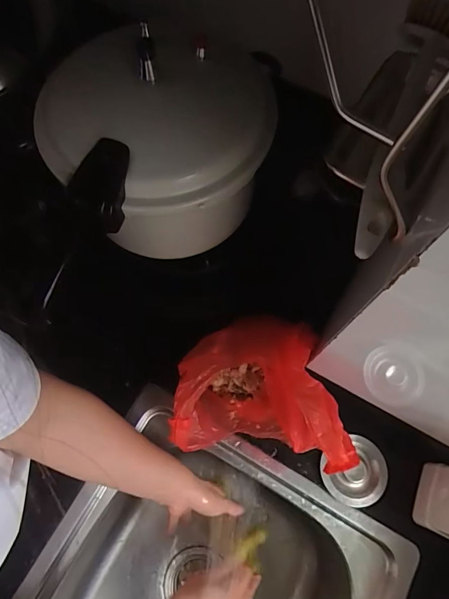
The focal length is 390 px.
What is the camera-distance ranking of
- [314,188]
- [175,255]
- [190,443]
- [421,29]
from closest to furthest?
[421,29] < [190,443] < [175,255] < [314,188]

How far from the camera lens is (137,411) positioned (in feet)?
1.785

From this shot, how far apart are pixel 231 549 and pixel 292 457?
14.1 centimetres

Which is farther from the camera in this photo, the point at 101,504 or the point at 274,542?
the point at 274,542

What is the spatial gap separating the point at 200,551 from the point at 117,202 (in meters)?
0.589

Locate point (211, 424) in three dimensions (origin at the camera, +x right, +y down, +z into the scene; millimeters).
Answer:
(-18, 161, 501)

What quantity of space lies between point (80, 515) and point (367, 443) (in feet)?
1.293

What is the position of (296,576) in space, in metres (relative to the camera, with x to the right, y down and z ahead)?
(0.118, 0.456, 0.644)

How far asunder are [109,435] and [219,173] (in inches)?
12.30

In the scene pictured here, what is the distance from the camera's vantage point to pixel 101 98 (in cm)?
40.3

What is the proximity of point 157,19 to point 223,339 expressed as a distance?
85.9 cm

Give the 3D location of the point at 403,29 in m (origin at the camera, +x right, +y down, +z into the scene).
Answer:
(0.172, -0.259, 0.371)

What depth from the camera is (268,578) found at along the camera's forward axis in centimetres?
64.7

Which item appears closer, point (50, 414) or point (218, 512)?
point (50, 414)

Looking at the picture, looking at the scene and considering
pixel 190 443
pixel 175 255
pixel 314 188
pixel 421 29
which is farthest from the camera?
pixel 314 188

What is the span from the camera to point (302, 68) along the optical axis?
0.855 m

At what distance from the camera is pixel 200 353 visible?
50.0cm

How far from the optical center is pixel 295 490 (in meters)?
0.518

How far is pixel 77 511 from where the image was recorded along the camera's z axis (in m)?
0.513

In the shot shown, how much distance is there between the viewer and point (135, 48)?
0.377 meters

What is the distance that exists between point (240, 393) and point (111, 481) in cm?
19.1

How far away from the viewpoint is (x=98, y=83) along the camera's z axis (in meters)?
0.409

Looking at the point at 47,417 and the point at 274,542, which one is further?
the point at 274,542
